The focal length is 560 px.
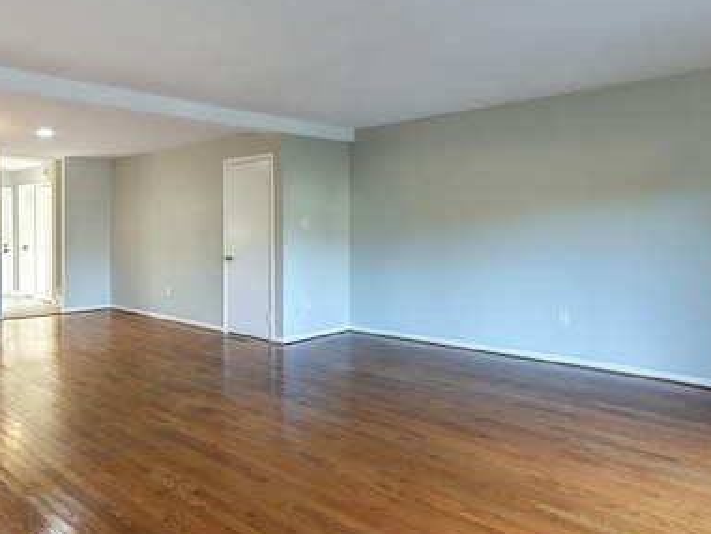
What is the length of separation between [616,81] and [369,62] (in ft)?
7.12

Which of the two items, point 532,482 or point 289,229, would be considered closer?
point 532,482

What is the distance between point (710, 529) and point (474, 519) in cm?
96

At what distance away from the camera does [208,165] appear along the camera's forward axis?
6767 millimetres

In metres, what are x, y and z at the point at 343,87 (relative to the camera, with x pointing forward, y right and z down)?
(4.57, -0.11, -1.48)

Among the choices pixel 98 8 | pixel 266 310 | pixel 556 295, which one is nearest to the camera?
pixel 98 8

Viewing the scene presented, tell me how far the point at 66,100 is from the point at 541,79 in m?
3.74

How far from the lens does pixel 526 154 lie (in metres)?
5.36

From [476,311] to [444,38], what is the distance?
9.88 ft

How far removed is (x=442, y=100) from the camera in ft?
17.0

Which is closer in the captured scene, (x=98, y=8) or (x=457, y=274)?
(x=98, y=8)

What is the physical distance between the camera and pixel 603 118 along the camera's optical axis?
4.93 m

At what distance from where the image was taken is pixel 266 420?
3.71 m

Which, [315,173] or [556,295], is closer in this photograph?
[556,295]

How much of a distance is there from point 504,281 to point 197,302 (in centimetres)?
376

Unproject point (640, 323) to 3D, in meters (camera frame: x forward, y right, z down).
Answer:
(4.84, 2.31, 0.45)

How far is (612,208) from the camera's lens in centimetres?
492

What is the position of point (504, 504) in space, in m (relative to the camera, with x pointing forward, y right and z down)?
(2.70, 0.67, 1.08)

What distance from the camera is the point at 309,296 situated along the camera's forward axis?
634 cm

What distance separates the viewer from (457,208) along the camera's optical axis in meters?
5.82

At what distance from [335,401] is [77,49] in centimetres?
294

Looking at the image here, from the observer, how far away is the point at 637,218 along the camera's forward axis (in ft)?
15.7

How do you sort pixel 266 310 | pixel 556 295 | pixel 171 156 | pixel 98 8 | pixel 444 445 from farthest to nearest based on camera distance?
pixel 171 156, pixel 266 310, pixel 556 295, pixel 444 445, pixel 98 8
